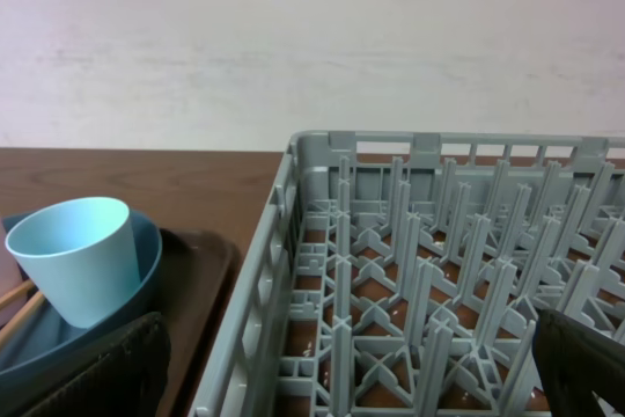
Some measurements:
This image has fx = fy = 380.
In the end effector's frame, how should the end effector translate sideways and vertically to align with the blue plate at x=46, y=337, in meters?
It's 0.229 m to the left and 0.139 m down.
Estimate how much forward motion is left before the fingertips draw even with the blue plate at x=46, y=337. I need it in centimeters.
Something like 14.5 cm.
